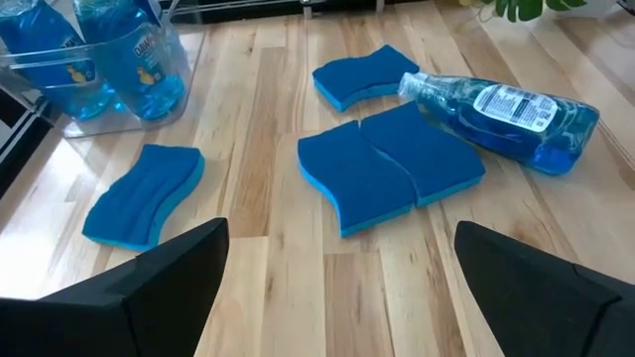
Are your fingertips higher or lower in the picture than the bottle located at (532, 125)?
Lower.
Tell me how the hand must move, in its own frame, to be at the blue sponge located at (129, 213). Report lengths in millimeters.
174mm left / 64mm down / 150mm forward.
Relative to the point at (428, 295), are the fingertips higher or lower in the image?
Higher.
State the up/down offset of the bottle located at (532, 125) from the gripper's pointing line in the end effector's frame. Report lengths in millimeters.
10mm up.
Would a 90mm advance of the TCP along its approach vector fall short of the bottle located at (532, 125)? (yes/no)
Yes.
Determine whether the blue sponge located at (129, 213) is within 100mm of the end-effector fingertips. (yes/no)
No.
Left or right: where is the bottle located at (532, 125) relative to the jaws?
Right.
